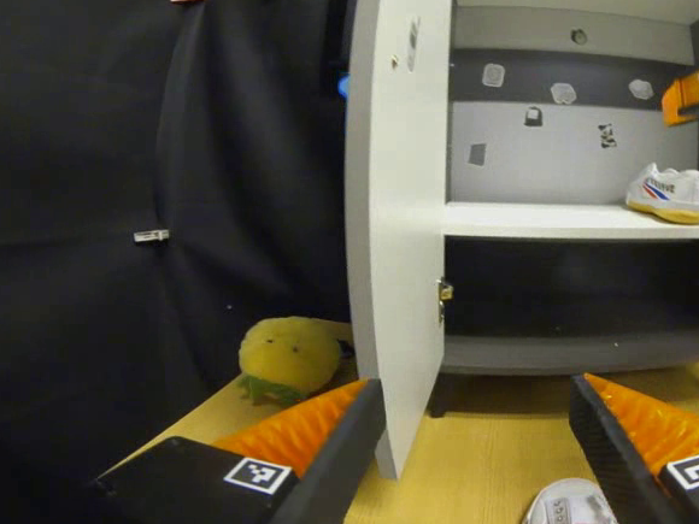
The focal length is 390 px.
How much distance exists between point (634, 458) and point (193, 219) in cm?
99.2

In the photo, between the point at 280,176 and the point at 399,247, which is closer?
the point at 399,247

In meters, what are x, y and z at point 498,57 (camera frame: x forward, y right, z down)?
(0.573, 0.253, -0.427)

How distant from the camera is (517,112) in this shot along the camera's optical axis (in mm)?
595

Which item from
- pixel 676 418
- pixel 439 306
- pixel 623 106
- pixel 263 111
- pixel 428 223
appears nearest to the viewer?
pixel 676 418

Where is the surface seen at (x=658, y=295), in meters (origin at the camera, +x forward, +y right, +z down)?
(0.539, 0.550, 0.097)

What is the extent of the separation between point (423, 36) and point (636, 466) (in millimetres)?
336

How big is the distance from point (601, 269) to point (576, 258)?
6.0cm

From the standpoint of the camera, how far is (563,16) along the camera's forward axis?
0.499 metres

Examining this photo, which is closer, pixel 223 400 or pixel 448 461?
pixel 448 461

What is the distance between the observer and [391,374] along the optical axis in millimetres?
257

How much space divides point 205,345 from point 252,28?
95.1 cm

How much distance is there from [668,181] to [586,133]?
0.253 m

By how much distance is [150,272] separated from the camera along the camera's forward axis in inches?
34.64

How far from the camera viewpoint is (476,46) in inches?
22.85

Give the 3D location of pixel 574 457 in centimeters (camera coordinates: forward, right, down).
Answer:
(38.4, 25.6, 30.8)

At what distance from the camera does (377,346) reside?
0.747 feet

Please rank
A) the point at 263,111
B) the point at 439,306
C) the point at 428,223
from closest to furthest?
the point at 428,223 < the point at 439,306 < the point at 263,111

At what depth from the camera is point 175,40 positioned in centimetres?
80.4

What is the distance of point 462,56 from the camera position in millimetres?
596

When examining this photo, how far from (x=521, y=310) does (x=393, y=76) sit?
0.512 m

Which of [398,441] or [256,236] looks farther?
[256,236]

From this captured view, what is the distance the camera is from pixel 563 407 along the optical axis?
48.9cm
